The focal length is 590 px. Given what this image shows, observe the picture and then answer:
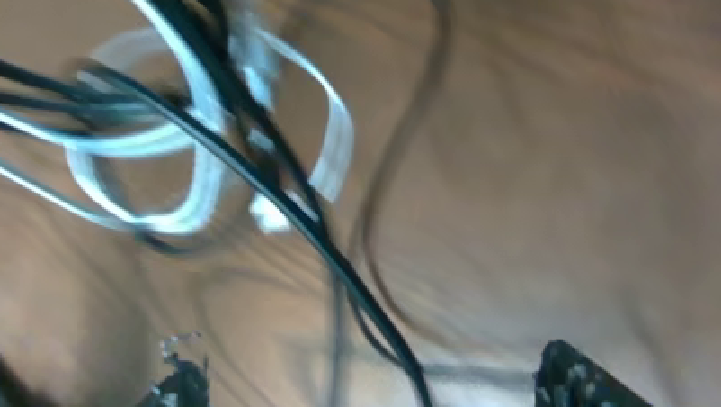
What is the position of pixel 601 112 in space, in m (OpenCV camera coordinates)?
(0.131, -0.050, 0.316)

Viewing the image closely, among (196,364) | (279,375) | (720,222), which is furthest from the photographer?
(196,364)

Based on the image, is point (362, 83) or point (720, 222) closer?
point (720, 222)

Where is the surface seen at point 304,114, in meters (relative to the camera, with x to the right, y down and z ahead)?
(-0.041, -0.066, 0.430)

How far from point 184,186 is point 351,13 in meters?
0.196

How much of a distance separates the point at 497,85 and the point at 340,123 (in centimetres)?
11.4

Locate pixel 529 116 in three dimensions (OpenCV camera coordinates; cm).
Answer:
(9.8, -5.1, 33.7)

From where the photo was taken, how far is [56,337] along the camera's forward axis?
0.527 meters

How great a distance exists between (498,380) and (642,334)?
0.251 feet

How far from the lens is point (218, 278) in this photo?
1.436ft

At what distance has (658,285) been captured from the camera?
0.282m

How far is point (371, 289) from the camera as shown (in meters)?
0.367

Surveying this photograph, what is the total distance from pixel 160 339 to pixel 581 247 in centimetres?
32.1

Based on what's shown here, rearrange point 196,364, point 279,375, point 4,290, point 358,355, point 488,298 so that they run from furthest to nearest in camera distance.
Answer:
point 4,290, point 196,364, point 279,375, point 358,355, point 488,298

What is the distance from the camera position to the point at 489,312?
323 mm

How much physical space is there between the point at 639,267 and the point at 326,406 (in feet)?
0.655

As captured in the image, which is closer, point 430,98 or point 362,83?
point 430,98

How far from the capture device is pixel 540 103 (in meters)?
0.336

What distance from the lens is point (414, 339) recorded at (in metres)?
0.343

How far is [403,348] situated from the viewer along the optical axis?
1.133ft

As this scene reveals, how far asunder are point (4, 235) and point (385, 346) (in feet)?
1.560

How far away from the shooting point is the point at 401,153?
1.238 ft

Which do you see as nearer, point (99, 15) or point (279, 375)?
point (279, 375)
